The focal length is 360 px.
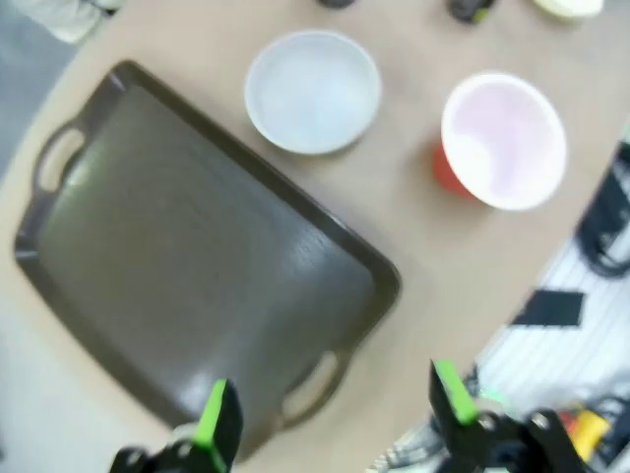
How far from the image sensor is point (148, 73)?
0.301m

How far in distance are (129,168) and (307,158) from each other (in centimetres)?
17.2

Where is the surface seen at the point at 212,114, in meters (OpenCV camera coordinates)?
(-0.089, -0.121, 0.312)

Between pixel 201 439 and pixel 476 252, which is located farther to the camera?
pixel 476 252

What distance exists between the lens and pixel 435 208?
0.326 metres

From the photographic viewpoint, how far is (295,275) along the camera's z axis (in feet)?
1.057

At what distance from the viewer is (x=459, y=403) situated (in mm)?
96

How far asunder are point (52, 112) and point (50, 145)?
3.7 cm

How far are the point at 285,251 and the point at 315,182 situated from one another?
0.222 feet

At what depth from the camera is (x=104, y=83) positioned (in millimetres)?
301

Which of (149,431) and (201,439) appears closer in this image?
(201,439)

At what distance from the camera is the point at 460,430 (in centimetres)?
8.6

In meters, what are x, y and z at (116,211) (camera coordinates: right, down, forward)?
(-0.186, -0.032, 0.313)

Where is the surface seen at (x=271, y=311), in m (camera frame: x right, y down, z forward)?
(-0.033, 0.062, 0.324)

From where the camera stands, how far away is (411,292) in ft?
1.091

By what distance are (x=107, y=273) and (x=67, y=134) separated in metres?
0.155

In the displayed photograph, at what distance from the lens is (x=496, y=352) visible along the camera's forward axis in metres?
0.479

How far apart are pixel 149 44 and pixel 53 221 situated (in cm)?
21.0

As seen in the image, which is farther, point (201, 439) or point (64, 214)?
point (64, 214)

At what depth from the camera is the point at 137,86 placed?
0.996 feet

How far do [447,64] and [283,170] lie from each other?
0.203 meters
